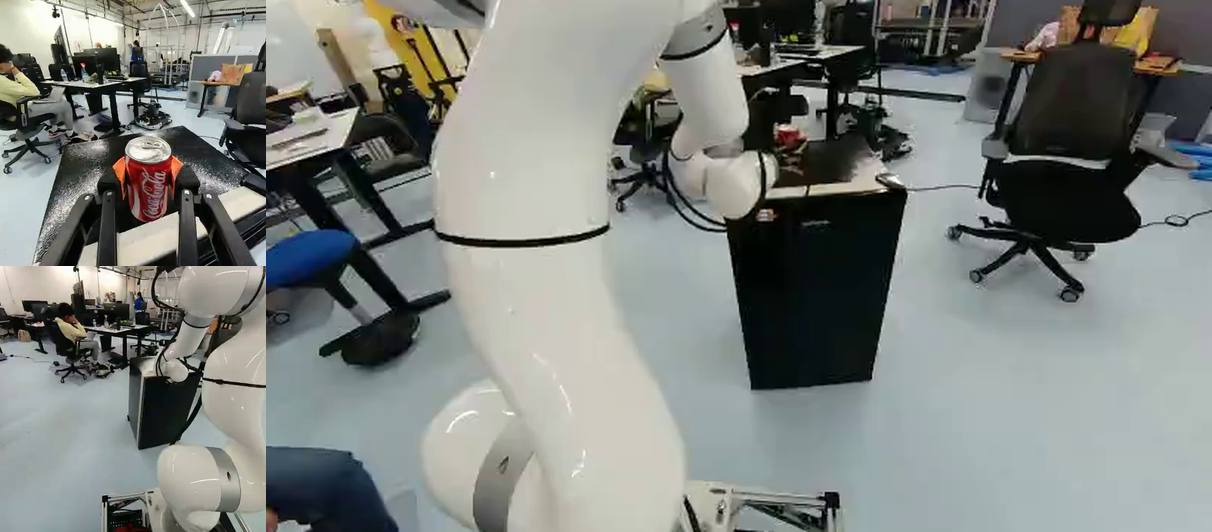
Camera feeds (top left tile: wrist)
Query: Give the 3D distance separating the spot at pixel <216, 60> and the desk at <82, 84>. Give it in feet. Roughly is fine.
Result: 9ft
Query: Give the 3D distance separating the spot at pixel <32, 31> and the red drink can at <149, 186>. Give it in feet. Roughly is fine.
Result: 25ft
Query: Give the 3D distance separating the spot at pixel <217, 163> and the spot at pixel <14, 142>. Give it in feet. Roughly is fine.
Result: 9ft
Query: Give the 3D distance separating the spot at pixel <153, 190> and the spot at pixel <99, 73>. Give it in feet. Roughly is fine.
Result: 7ft
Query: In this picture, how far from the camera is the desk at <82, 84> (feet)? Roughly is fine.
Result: 6ft
